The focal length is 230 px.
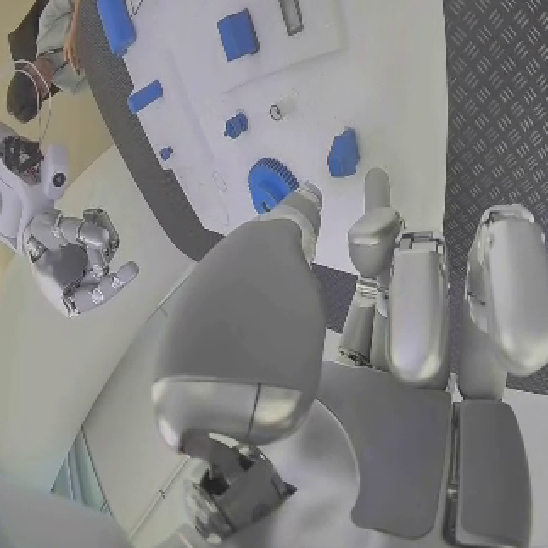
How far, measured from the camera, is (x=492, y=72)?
54 millimetres

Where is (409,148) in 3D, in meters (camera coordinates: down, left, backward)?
(-0.055, -0.073, -0.103)

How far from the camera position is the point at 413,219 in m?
0.13

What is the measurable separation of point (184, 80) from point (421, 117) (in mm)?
210

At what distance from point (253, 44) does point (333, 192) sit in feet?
0.33

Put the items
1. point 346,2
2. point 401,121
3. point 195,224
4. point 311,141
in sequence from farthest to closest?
point 195,224 → point 311,141 → point 401,121 → point 346,2

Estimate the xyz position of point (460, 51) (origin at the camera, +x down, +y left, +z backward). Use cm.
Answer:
(-8.1, -8.1, -6.0)

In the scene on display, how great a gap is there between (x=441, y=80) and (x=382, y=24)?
0.04 metres

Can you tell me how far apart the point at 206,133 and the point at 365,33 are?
18.1 centimetres

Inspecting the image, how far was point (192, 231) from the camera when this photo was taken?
0.46 m

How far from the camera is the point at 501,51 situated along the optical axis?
0.05 m

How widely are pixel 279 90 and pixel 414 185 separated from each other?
0.335ft

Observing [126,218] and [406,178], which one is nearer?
[406,178]

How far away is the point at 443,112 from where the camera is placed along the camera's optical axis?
0.08 m

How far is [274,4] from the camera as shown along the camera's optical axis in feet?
0.30

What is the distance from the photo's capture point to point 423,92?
0.08 meters

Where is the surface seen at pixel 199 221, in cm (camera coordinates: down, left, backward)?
(-7.0, 13.2, -39.7)

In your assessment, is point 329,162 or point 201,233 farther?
point 201,233

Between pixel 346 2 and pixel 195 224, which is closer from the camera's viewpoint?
pixel 346 2

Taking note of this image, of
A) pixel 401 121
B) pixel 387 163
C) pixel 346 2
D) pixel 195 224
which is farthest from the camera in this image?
pixel 195 224

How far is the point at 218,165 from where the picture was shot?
243mm

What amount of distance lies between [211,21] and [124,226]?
4.591 ft

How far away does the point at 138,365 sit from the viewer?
4.352ft
